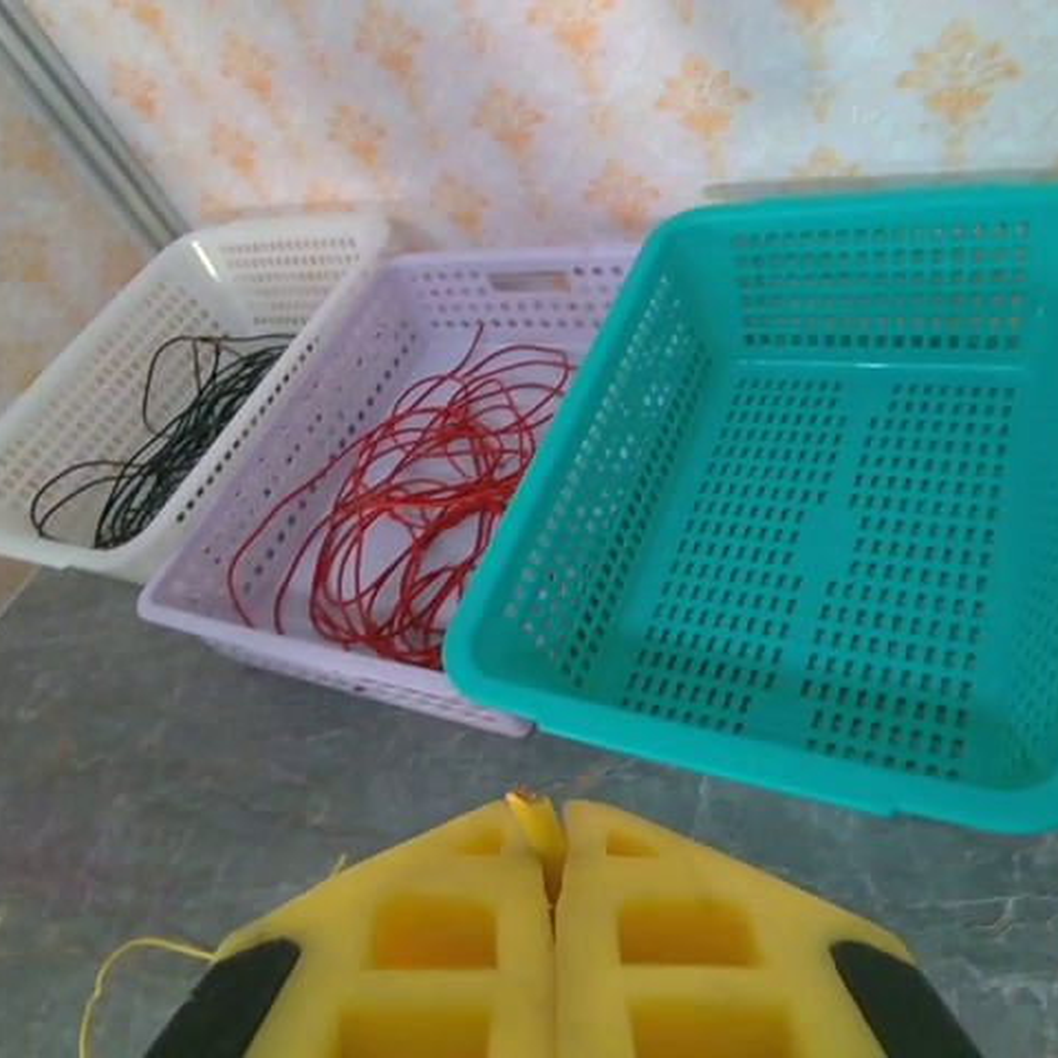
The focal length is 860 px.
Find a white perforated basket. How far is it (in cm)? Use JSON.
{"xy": [276, 274], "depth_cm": 76.7}
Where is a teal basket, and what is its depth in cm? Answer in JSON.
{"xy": [805, 556], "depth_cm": 47.8}
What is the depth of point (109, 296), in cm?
82.2
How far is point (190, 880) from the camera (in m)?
0.48
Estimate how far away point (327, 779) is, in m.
0.50
